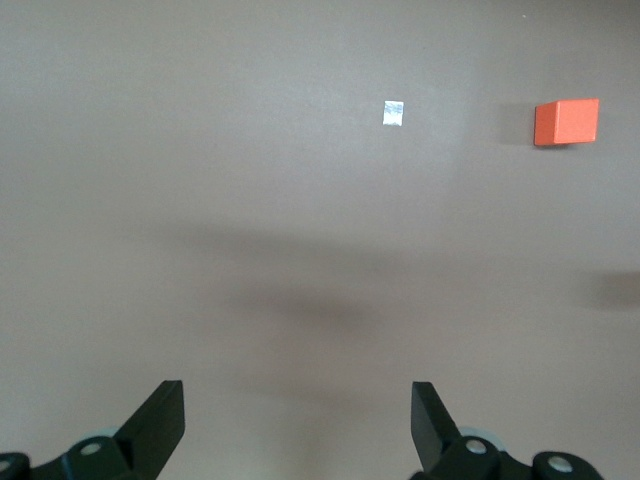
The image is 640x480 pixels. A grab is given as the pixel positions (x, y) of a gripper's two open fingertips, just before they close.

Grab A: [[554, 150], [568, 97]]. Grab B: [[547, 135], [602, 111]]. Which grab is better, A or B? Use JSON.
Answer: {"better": "A", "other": "finger_hits_object"}

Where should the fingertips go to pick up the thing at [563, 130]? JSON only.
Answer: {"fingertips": [[559, 156], [561, 90]]}

